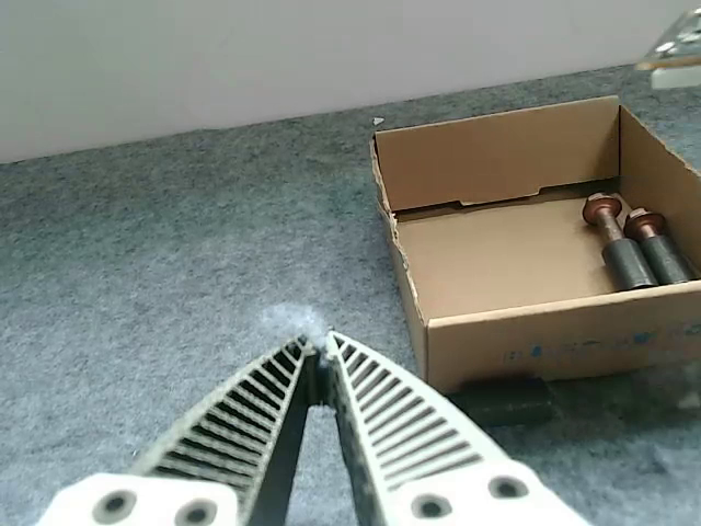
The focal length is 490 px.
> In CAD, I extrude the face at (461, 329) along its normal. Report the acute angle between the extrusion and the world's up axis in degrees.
88 deg
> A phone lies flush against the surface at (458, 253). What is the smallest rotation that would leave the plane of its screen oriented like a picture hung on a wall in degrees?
89 deg
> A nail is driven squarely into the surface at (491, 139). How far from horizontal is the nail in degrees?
22 deg
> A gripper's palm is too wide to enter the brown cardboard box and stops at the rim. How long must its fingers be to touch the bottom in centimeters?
5.2cm
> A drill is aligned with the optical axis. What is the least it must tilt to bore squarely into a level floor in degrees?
47 deg
